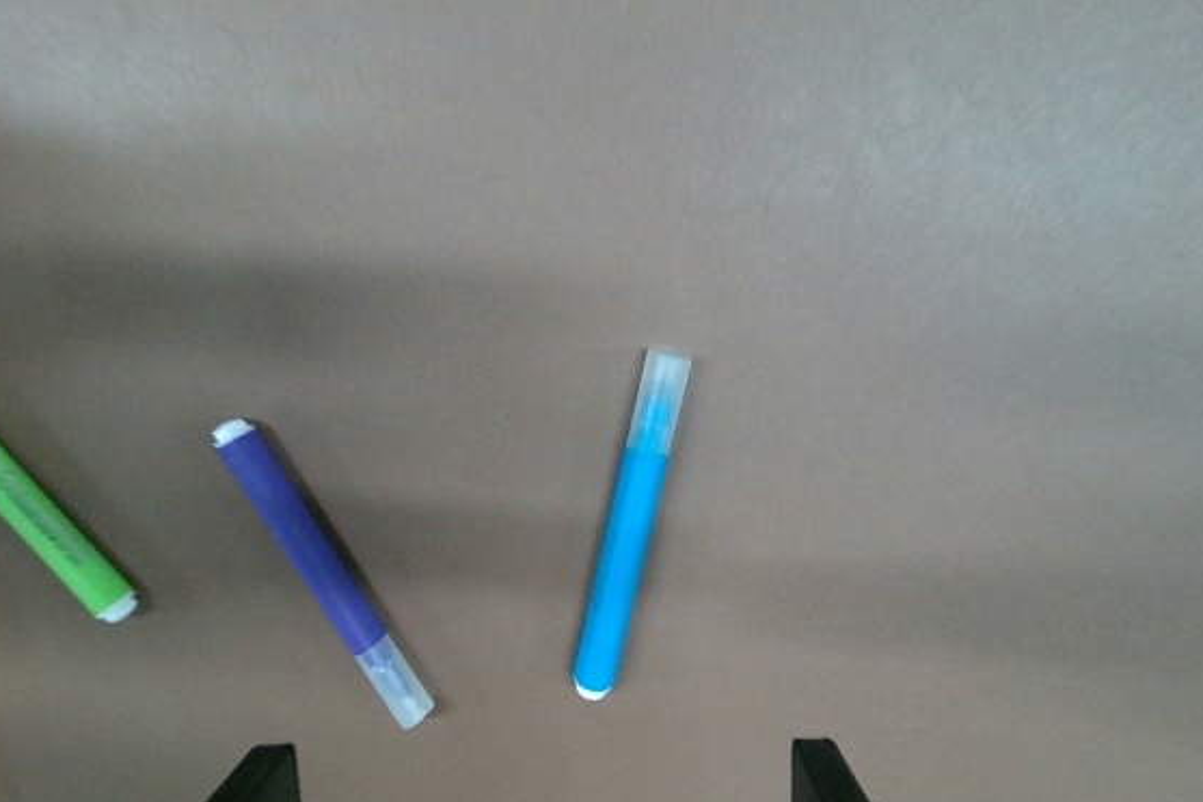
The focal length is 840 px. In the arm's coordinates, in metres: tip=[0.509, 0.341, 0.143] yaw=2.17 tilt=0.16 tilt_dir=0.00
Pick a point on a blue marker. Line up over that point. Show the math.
Blue marker: pixel (631, 530)
Spot straight below the gripper: (603, 519)
Gap right in the picture ~ 0.010 m
Gap up in the picture ~ -0.001 m
Picture right, in the arm's axes = (cos(yaw), sin(yaw)) = (cos(2.17), sin(2.17)) = (-0.564, 0.826)
Picture up, in the arm's axes = (-sin(yaw), cos(yaw)) = (-0.826, -0.564)
Move = gap right * picture right + gap up * picture up = 0.010 * (-0.564, 0.826) + (-0.001) * (-0.826, -0.564) = (-0.005, 0.009) m
Goal = tip + move = (0.509, 0.341) + (-0.005, 0.009) = (0.504, 0.350) m
Length of the move = sqrt((-0.005)**2 + 0.009**2) = 0.010 m
Lined up before the move (within 0.02 m)? 0.010 < 0.02, so yes
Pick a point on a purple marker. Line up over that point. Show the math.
Purple marker: pixel (322, 571)
Spot straight below the gripper: (603, 519)
Gap right in the picture ~ -0.103 m
Gap up in the picture ~ -0.019 m
Picture right, in the arm's axes = (cos(yaw), sin(yaw)) = (cos(2.17), sin(2.17)) = (-0.564, 0.826)
Picture up, in the arm's axes = (-sin(yaw), cos(yaw)) = (-0.826, -0.564)
Move = gap right * picture right + gap up * picture up = -0.103 * (-0.564, 0.826) + (-0.019) * (-0.826, -0.564) = (0.074, -0.074) m
Goal = tip + move = (0.509, 0.341) + (0.074, -0.074) = (0.583, 0.267) m
Length of the move = sqrt(0.074**2 + (-0.074)**2) = 0.105 m
Lined up before the move (within 0.02 m)? 0.105 >= 0.02, so no
